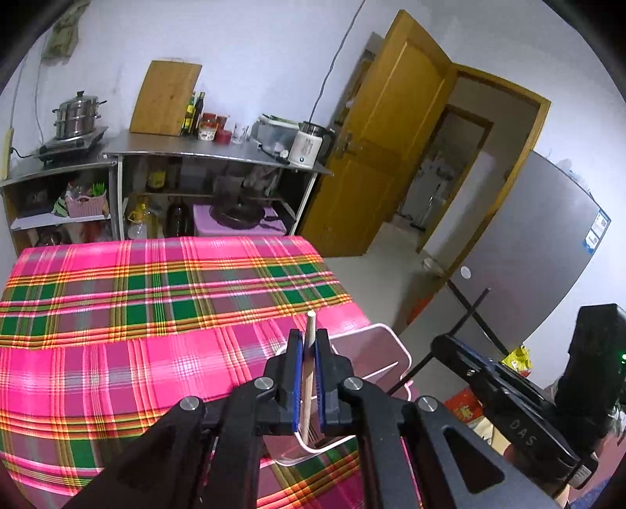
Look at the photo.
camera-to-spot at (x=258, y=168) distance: 1.4 meters
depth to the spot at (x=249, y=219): 1.2 meters
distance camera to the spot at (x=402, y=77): 1.1 meters
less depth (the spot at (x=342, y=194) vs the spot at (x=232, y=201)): the spot at (x=232, y=201)
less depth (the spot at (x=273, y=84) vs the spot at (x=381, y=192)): the spot at (x=273, y=84)
